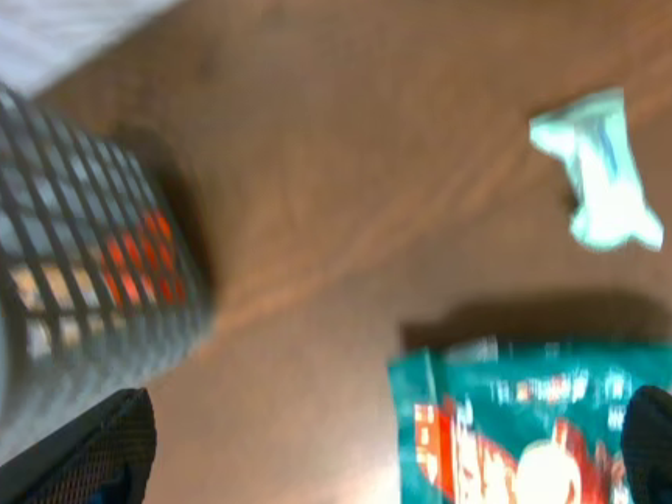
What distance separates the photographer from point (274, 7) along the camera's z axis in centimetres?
52.3

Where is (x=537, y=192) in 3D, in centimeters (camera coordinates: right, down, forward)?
(18.0, -5.3, 43.2)

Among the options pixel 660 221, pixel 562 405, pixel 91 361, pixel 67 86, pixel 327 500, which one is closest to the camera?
pixel 91 361

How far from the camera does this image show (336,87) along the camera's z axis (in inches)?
19.57

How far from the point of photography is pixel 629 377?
345 millimetres

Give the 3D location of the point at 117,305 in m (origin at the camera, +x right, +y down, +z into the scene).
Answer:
(-0.146, 0.036, 0.359)

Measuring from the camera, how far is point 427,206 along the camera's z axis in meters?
0.463

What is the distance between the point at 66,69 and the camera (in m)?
0.601

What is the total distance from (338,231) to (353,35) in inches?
7.63

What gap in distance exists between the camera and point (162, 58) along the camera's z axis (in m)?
0.561

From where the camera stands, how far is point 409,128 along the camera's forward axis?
472 mm

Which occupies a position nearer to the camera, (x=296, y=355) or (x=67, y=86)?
(x=296, y=355)

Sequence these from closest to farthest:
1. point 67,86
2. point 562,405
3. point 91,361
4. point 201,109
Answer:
point 91,361
point 562,405
point 201,109
point 67,86

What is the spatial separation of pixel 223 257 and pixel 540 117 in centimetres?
33.4

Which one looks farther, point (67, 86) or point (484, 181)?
point (67, 86)

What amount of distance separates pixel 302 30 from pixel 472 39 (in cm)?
17.1

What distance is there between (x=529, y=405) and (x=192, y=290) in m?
0.310

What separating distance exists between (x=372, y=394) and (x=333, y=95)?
28.9 centimetres

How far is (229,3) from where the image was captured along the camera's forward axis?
1.770 feet

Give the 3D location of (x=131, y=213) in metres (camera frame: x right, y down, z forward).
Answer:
(-0.171, -0.032, 0.448)

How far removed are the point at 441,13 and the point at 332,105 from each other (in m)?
0.135

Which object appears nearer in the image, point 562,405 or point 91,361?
point 91,361

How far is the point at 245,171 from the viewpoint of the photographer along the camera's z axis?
20.61 inches
